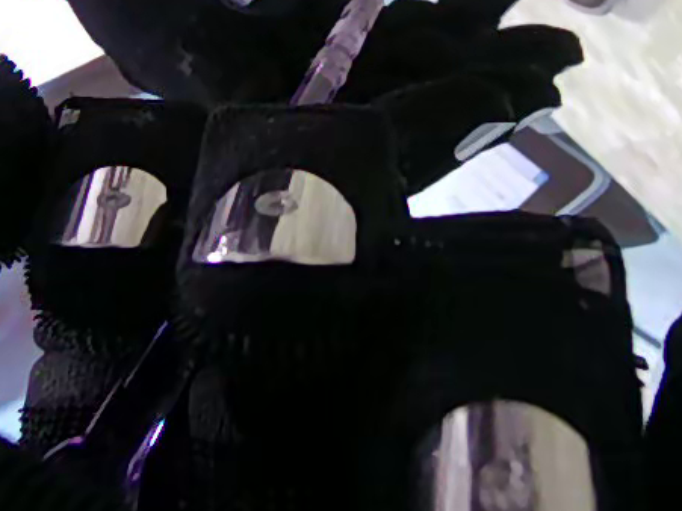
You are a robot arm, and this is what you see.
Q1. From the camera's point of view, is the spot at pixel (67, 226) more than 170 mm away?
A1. No

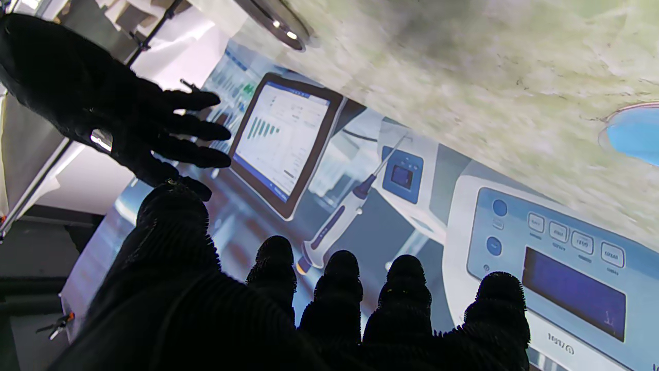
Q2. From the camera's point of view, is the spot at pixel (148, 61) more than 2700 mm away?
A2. No

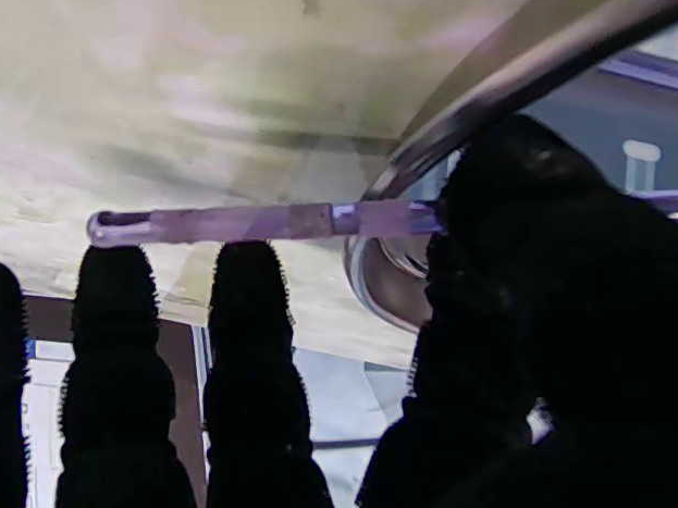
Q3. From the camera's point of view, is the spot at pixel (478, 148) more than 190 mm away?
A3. No

